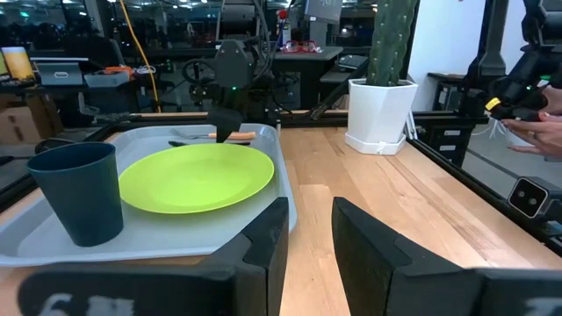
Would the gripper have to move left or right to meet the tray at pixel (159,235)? left
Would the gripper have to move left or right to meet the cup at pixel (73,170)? left
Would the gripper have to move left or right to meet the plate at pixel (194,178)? left
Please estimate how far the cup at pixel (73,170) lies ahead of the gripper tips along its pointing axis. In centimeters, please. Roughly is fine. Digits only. 16
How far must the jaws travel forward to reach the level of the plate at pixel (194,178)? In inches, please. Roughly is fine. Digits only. 14
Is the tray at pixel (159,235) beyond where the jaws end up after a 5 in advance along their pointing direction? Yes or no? yes
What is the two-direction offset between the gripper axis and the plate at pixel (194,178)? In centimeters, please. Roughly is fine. left: 16; down: 14
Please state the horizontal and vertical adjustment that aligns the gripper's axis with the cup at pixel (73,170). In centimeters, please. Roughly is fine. left: 22; down: 5
